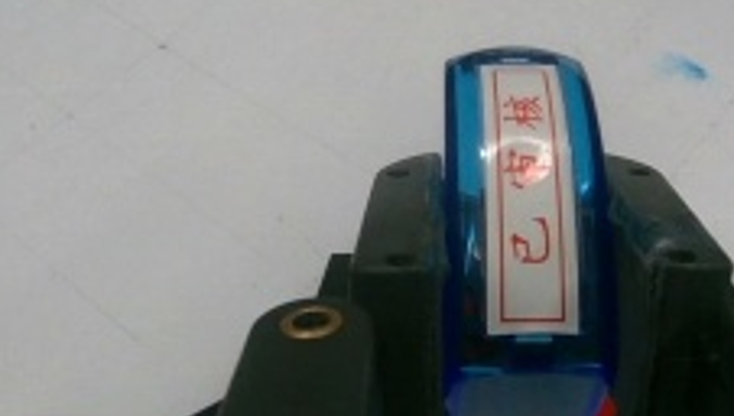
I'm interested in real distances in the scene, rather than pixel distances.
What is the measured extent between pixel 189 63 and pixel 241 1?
2.5 cm

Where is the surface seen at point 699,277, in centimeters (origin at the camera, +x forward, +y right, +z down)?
(7.5, 3.8, 0.8)

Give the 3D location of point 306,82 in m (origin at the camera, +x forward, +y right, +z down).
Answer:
(0.188, -0.014, -0.032)

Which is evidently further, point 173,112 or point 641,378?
point 173,112

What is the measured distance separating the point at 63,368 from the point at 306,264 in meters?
0.053

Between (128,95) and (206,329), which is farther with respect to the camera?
(128,95)

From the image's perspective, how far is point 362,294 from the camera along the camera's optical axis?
0.081 meters

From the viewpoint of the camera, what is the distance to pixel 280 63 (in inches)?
7.59

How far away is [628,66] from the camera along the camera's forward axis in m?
0.177

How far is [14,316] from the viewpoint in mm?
161

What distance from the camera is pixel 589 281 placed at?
0.088 meters

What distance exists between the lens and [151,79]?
0.196m

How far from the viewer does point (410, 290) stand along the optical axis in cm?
8.0

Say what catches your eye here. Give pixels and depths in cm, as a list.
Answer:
- blue stamp [527, 222]: 9.0 cm

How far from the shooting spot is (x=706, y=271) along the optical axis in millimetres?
75

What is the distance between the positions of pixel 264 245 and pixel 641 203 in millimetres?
93

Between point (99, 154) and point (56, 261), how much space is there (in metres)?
0.030

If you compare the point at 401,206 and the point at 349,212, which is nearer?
the point at 401,206
